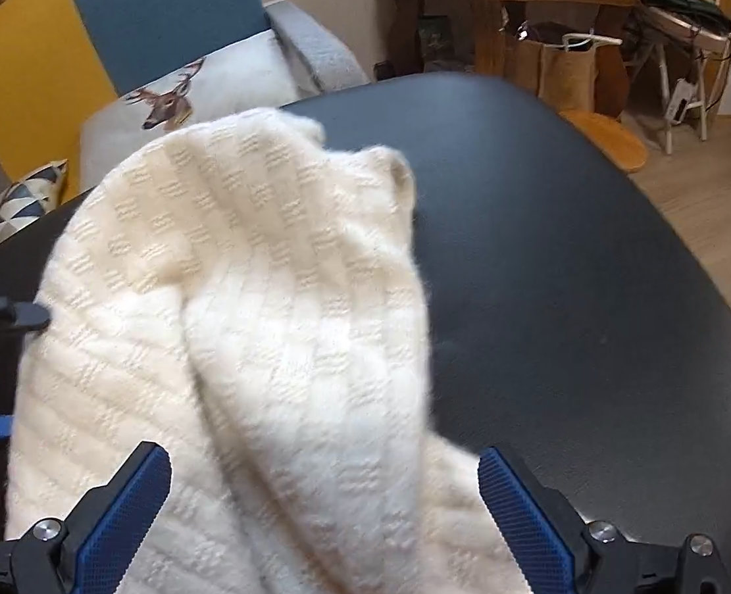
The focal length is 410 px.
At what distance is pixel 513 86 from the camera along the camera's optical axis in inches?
15.00

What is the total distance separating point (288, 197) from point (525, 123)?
251mm

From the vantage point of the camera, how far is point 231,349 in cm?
17.6

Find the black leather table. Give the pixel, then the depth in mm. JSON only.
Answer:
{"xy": [562, 277], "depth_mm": 229}

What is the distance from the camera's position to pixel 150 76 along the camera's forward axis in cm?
72.1

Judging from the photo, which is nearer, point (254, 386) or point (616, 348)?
point (254, 386)

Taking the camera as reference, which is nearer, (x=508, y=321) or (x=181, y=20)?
(x=508, y=321)

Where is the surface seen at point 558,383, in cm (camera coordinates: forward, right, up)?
(19.2, 10.3, -4.3)

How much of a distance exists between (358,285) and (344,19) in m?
1.171

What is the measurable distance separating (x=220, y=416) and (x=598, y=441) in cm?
18.1

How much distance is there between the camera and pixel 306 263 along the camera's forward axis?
20.6 cm

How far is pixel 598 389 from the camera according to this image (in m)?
0.186

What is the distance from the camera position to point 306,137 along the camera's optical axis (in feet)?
0.755

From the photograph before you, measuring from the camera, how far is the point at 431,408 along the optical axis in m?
0.196

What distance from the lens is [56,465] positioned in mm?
138

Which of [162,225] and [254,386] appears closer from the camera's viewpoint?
[254,386]

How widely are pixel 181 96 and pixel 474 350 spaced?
69.9 cm

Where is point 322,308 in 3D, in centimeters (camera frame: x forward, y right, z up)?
(19.4, -2.1, -0.6)

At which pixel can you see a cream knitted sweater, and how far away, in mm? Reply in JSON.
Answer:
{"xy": [266, 329], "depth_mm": 187}
